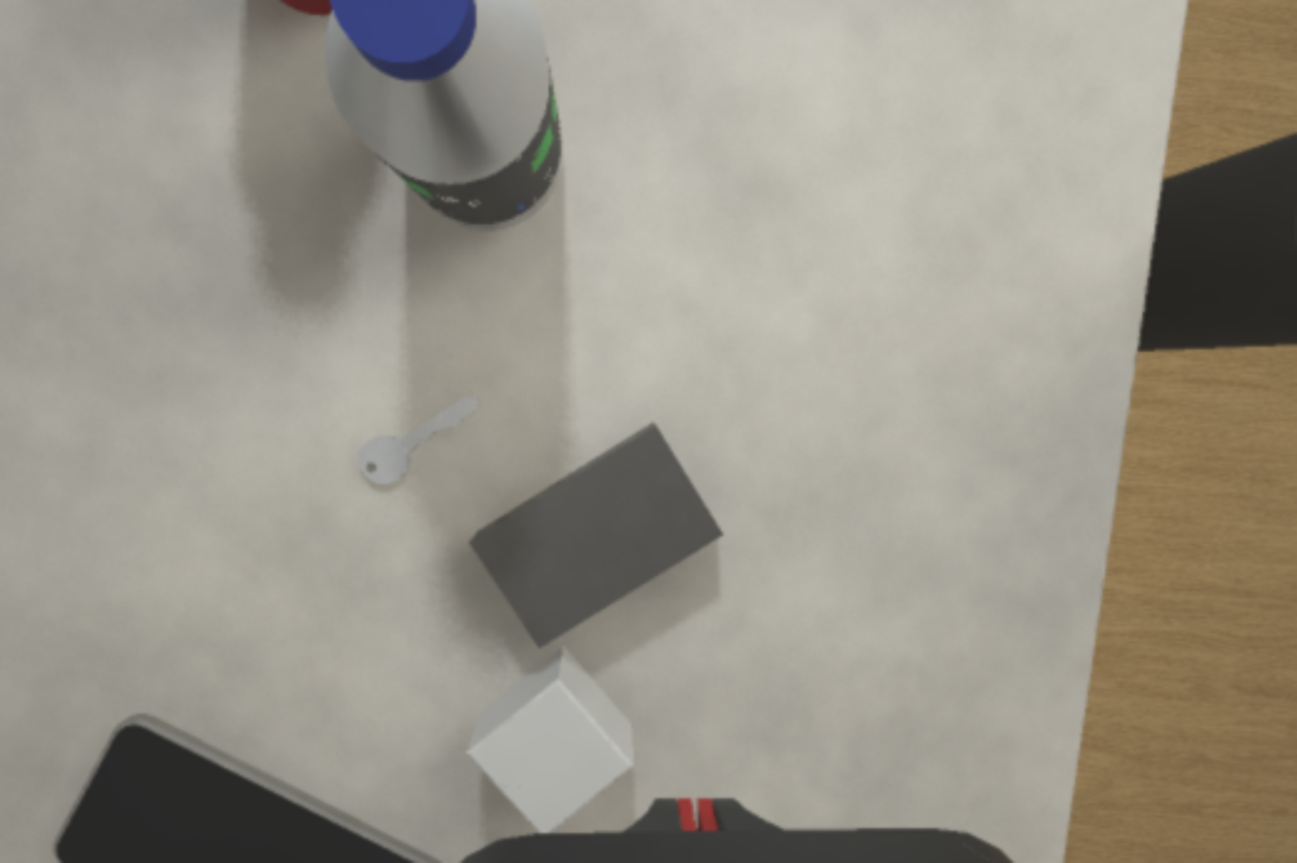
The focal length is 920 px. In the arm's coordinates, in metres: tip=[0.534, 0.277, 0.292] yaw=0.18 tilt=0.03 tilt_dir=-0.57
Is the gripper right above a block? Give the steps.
Block: pixel (594, 535)
Where the gripper would land: (641, 554)
Error right in the image ~ -0.017 m
Error up in the image ~ 0.007 m
Image right, in the arm's axes = (cos(yaw), sin(yaw)) = (cos(0.18), sin(0.18)) = (0.984, 0.179)
Image up, in the arm's axes = (-sin(yaw), cos(yaw)) = (-0.179, 0.984)
Move = error right * image right + error up * image up = -0.017 * (0.984, 0.179) + 0.007 * (-0.179, 0.984) = (-0.018, 0.004) m
Goal = tip + move = (0.534, 0.277) + (-0.018, 0.004) = (0.516, 0.281) m
Distance to move = sqrt((-0.018)**2 + 0.004**2) = 0.018 m
Lined up (within 0.02 m)? 0.018 < 0.02, so yes
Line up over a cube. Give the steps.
Cube: pixel (552, 742)
Where the gripper would land: (641, 554)
Error right in the image ~ -0.032 m
Error up in the image ~ -0.064 m
Image right, in the arm's axes = (cos(yaw), sin(yaw)) = (cos(0.18), sin(0.18)) = (0.984, 0.179)
Image up, in the arm's axes = (-sin(yaw), cos(yaw)) = (-0.179, 0.984)
Move = error right * image right + error up * image up = -0.032 * (0.984, 0.179) + (-0.064) * (-0.179, 0.984) = (-0.020, -0.069) m
Goal = tip + move = (0.534, 0.277) + (-0.020, -0.069) = (0.514, 0.208) m
Distance to move = sqrt((-0.020)**2 + (-0.069)**2) = 0.072 m
Lined up before the move (within 0.02 m)? 0.072 >= 0.02, so no
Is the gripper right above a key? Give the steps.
Key: pixel (397, 450)
Where the gripper would land: (641, 554)
Error right in the image ~ -0.093 m
Error up in the image ~ 0.037 m
Image right, in the arm's axes = (cos(yaw), sin(yaw)) = (cos(0.18), sin(0.18)) = (0.984, 0.179)
Image up, in the arm's axes = (-sin(yaw), cos(yaw)) = (-0.179, 0.984)
Move = error right * image right + error up * image up = -0.093 * (0.984, 0.179) + 0.037 * (-0.179, 0.984) = (-0.098, 0.020) m
Goal = tip + move = (0.534, 0.277) + (-0.098, 0.020) = (0.436, 0.297) m
Distance to move = sqrt((-0.098)**2 + 0.020**2) = 0.100 m
Lined up (within 0.02 m)? 0.100 >= 0.02, so no
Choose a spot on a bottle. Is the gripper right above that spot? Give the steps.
Bottle: pixel (442, 73)
Where the gripper would land: (641, 554)
Error right in the image ~ -0.051 m
Error up in the image ~ 0.135 m
Image right, in the arm's axes = (cos(yaw), sin(yaw)) = (cos(0.18), sin(0.18)) = (0.984, 0.179)
Image up, in the arm's axes = (-sin(yaw), cos(yaw)) = (-0.179, 0.984)
Move = error right * image right + error up * image up = -0.051 * (0.984, 0.179) + 0.135 * (-0.179, 0.984) = (-0.074, 0.124) m
Goal = tip + move = (0.534, 0.277) + (-0.074, 0.124) = (0.460, 0.401) m
Distance to move = sqrt((-0.074)**2 + 0.124**2) = 0.144 m
Lined up (within 0.02 m)? 0.144 >= 0.02, so no
